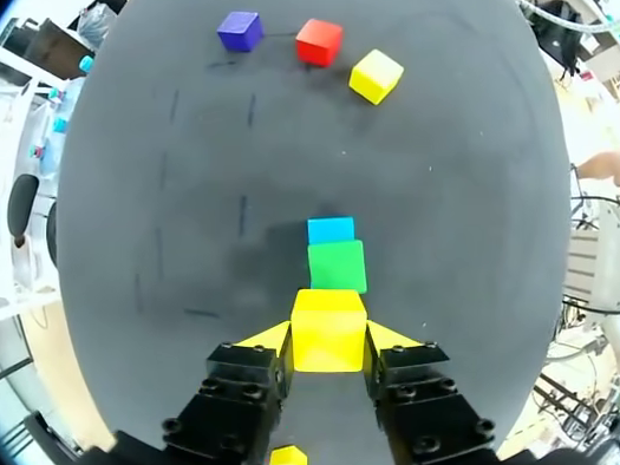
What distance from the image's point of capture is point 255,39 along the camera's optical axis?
0.184 m

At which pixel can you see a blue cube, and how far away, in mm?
(331,229), 163 mm

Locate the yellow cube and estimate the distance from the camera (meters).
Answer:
(328, 325), 0.096 meters

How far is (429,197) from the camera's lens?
0.620ft

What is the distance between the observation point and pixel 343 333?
0.314 feet

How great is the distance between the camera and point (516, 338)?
0.189 m

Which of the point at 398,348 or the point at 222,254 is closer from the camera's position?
the point at 398,348

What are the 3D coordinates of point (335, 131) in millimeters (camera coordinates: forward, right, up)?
(191, 20, 82)

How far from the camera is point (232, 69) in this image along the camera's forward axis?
192 mm

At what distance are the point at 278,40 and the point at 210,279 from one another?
233 mm

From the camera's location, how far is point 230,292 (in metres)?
0.198

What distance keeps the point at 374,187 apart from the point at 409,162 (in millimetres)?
38

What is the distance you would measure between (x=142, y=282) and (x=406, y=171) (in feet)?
0.870

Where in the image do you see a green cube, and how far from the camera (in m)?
(337, 264), 0.134 m

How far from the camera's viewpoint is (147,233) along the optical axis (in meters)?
0.200

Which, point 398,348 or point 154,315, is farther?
point 154,315

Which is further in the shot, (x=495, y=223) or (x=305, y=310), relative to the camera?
(x=495, y=223)

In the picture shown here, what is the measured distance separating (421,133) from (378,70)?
2.63 inches

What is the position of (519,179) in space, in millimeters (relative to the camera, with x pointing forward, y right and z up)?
(184, 213, 54)

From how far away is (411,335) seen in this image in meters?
0.193
